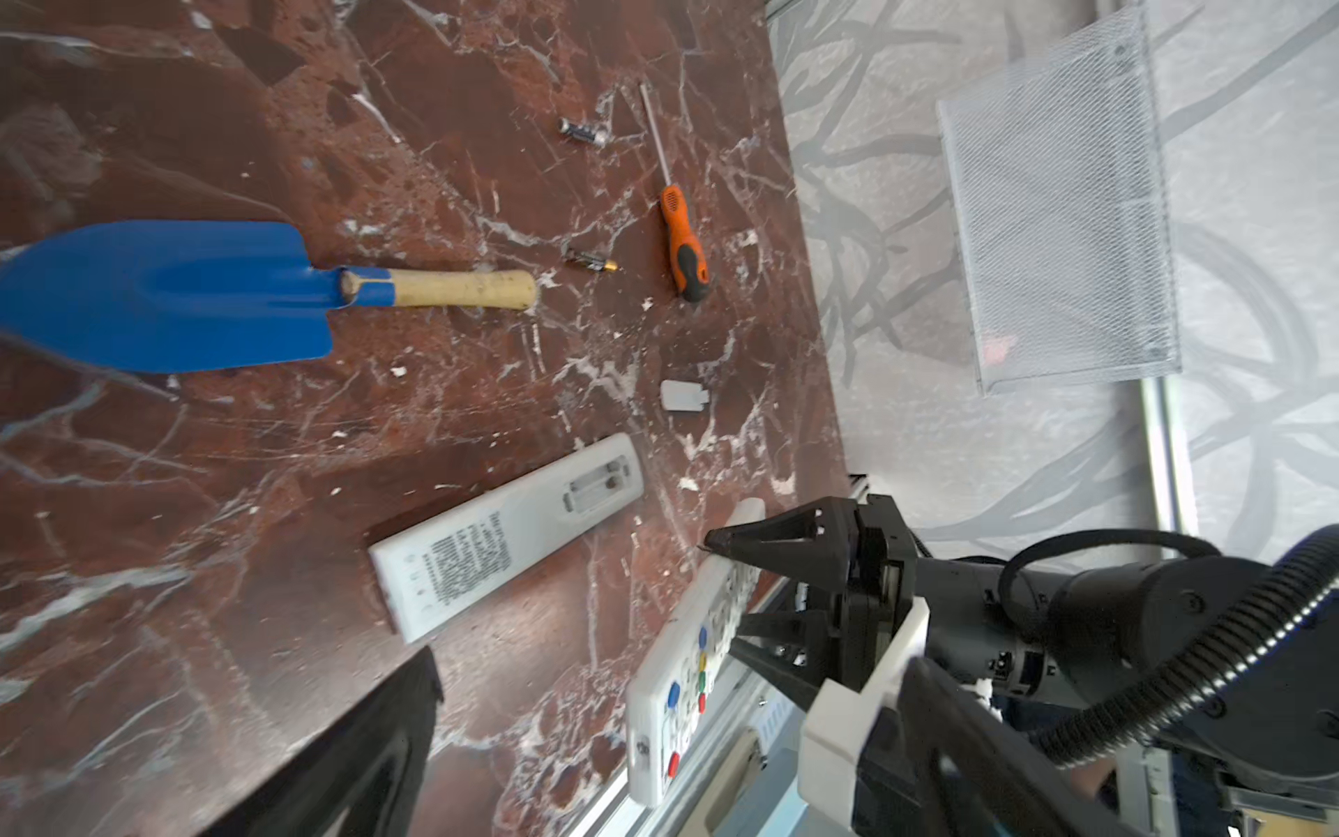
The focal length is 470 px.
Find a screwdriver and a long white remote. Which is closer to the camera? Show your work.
Screwdriver: pixel (685, 248), depth ≈ 43.4 cm
Long white remote: pixel (439, 565), depth ≈ 24.4 cm
Depths: 24.4 < 43.4
Closer: long white remote
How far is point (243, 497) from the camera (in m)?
0.202
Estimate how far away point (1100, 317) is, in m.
0.574
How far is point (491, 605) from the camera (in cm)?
28.2
